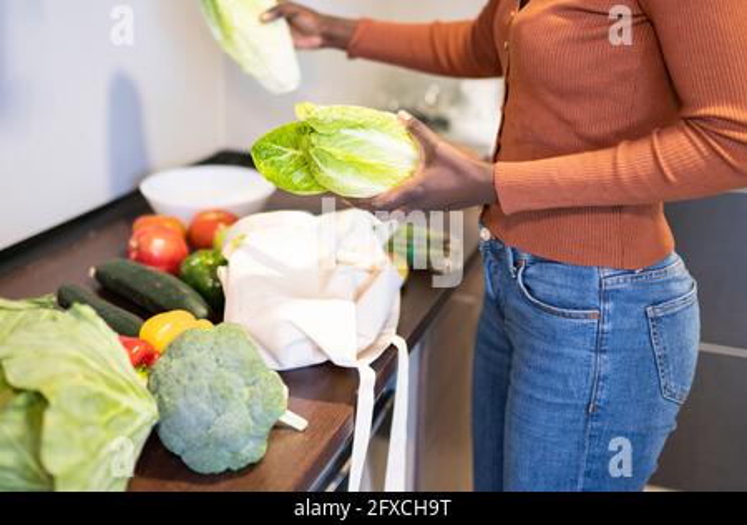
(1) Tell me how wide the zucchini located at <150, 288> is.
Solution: 0.06 meters or so.
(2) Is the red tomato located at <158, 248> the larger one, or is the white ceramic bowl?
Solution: The white ceramic bowl, by longest dimension.
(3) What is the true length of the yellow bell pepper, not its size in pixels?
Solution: I'd say 0.09 meters.
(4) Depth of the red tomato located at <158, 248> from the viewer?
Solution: Roughly 2.02 meters from the viewpoint.
